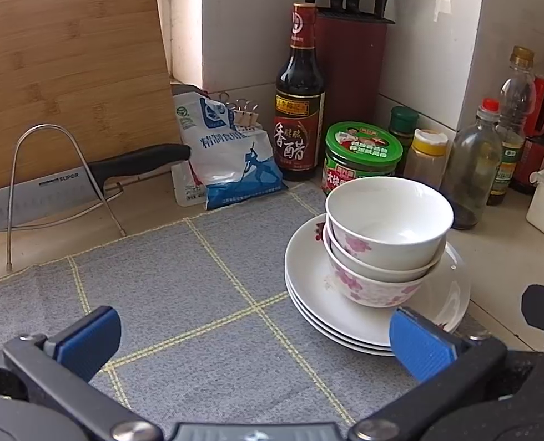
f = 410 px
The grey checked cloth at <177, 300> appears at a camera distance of 39.2 centimetres.
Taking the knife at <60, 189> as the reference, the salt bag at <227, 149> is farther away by 10.3 centimetres.
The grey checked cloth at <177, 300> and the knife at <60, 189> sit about 18.2 centimetres from each other.
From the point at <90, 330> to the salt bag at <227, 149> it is 42.3 centimetres.
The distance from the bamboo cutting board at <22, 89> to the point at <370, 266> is 39.1 centimetres.
